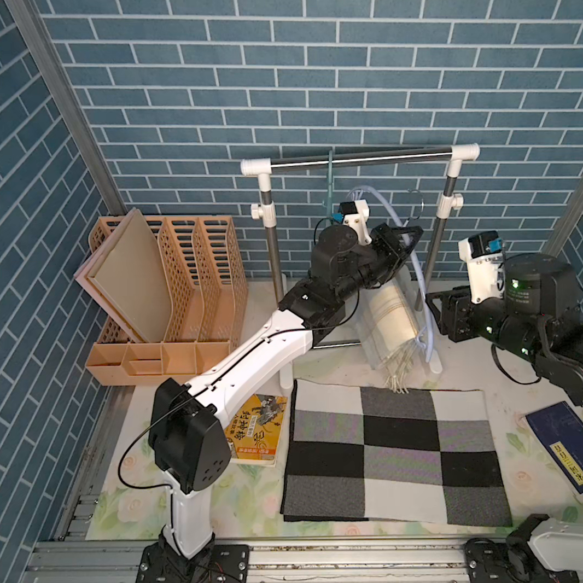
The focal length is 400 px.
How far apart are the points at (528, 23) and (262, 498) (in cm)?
106.7
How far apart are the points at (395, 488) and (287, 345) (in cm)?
47.7
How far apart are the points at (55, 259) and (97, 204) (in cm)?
23.2
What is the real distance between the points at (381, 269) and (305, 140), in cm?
46.2
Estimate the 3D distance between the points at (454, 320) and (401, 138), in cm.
56.4
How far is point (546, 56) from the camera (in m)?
0.805
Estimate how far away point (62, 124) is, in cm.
86.0
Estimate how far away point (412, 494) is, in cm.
83.6
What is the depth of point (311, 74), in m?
0.827
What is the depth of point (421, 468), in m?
0.870
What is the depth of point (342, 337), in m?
1.100
